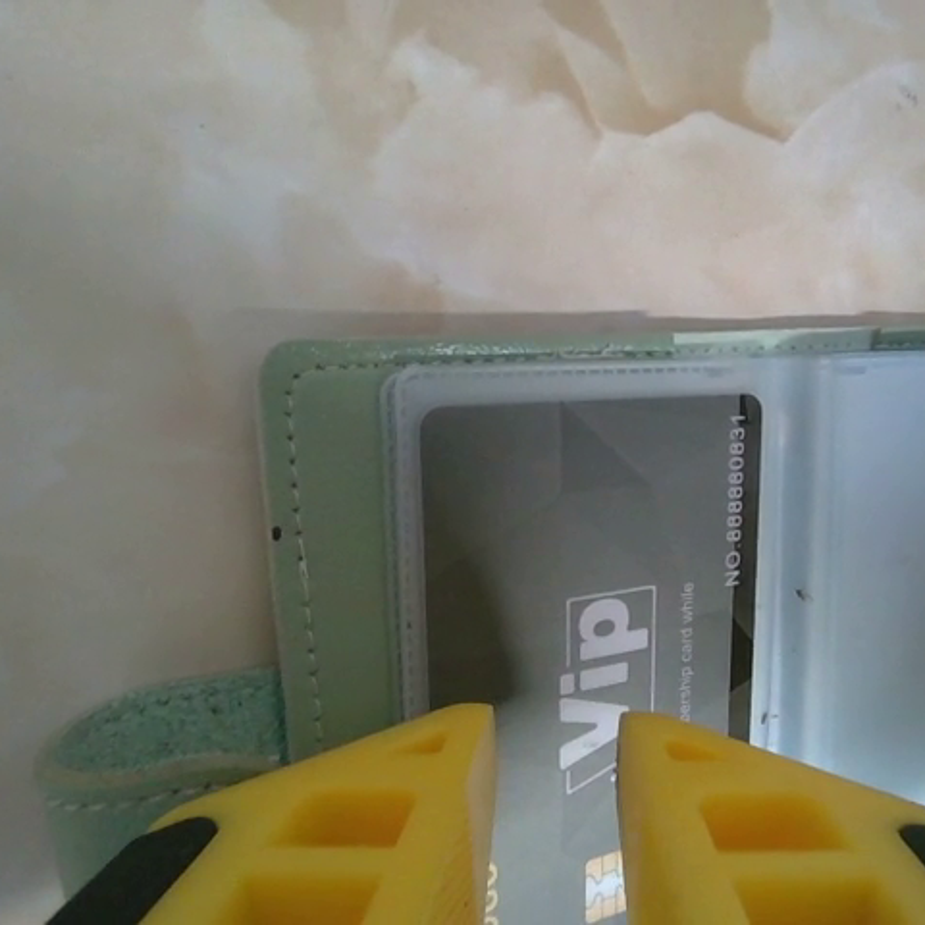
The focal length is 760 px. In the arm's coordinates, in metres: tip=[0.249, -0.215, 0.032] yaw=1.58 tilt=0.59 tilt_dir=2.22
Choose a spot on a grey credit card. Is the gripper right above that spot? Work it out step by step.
Grey credit card: pixel (592, 525)
Where the gripper would land: (515, 706)
Gap right in the picture: about 0.011 m
Gap up in the picture: about 0.025 m
Picture right, in the arm's axes = (cos(yaw), sin(yaw)) = (cos(1.58), sin(1.58)) = (-0.009, 1.000)
Picture up, in the arm's axes = (-sin(yaw), cos(yaw)) = (-1.000, -0.009)
Move = gap right * picture right + gap up * picture up = 0.011 * (-0.009, 1.000) + 0.025 * (-1.000, -0.009) = (-0.025, 0.011) m
Target = tip + move = (0.249, -0.215) + (-0.025, 0.011) = (0.224, -0.204) m
Distance to move = sqrt((-0.025)^2 + 0.011^2) = 0.027 m
Lined up (within 0.02 m)? 0.027 >= 0.02, so no
